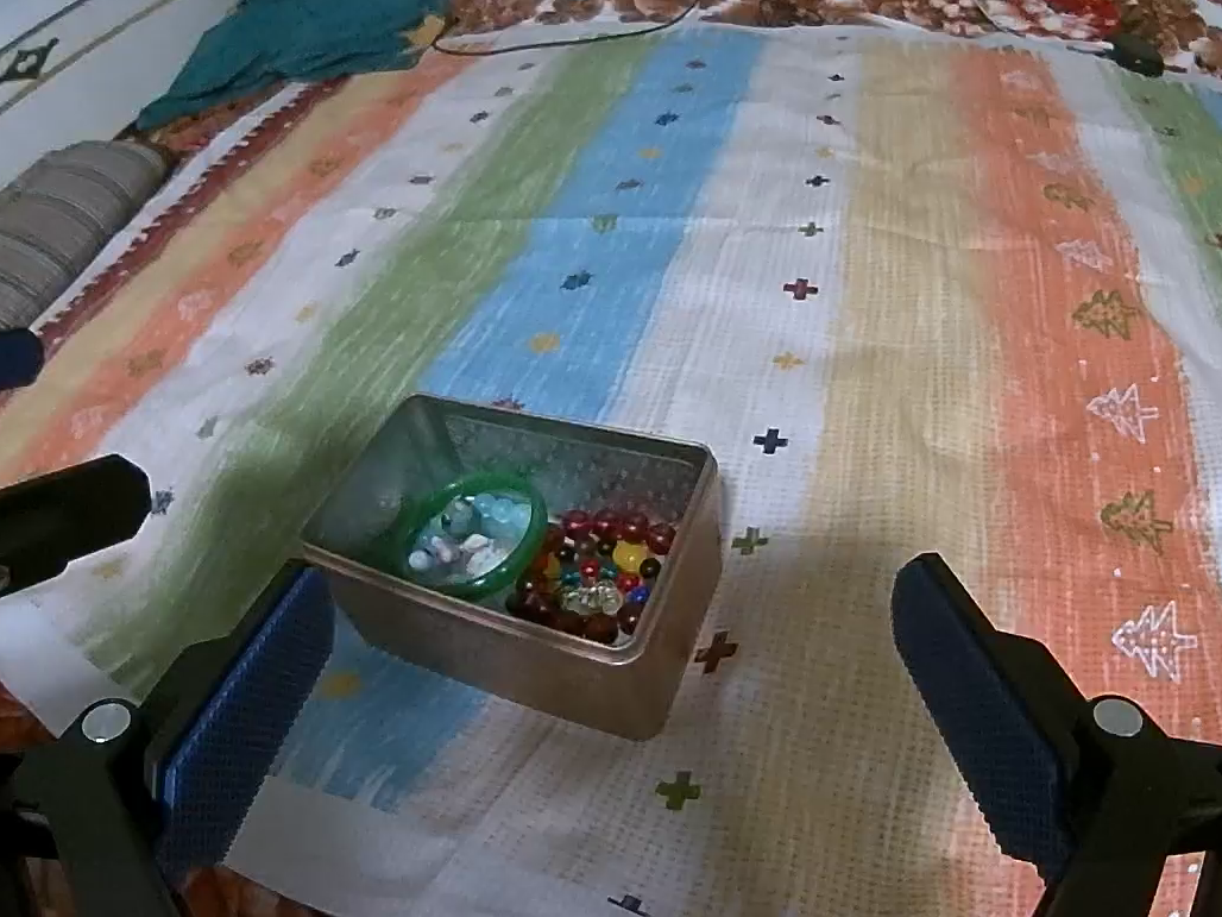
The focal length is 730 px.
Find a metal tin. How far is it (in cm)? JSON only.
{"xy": [623, 689], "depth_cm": 21.7}
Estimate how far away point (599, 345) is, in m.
0.418
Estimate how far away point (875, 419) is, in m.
0.343
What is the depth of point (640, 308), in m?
0.434
